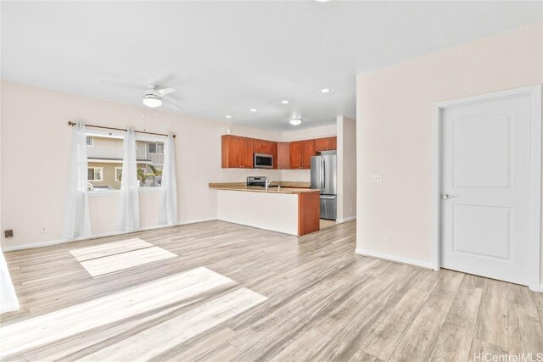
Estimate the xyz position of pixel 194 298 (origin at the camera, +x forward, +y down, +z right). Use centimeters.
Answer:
(249, 117, -76)

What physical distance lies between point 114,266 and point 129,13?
3.05 meters

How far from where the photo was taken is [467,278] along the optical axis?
2.89 meters

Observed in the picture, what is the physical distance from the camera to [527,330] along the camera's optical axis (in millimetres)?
1921

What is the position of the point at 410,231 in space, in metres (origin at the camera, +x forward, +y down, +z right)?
(3.36, 0.68, 1.87)

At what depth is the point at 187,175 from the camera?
6391 millimetres

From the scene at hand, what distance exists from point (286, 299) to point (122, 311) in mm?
1508

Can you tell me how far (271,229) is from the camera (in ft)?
18.5

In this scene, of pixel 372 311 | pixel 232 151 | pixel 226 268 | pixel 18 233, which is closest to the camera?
pixel 372 311

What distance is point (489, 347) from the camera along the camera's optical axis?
1.75 meters

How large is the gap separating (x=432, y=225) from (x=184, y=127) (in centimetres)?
559

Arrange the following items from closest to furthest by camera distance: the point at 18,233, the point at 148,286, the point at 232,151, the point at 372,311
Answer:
the point at 372,311 → the point at 148,286 → the point at 18,233 → the point at 232,151

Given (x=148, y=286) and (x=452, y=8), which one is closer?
(x=452, y=8)

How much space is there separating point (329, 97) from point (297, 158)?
3302 millimetres

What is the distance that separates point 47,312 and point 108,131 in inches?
150

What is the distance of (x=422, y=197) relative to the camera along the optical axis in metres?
3.23

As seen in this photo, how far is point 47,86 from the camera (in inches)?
167

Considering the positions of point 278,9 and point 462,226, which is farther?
point 462,226

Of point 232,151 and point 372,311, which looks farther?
point 232,151

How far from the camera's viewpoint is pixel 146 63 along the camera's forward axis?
3348 millimetres

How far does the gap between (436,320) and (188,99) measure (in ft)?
16.5

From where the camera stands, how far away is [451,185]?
312 cm

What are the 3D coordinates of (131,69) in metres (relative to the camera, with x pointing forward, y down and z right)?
(3.53, -1.58, -1.97)
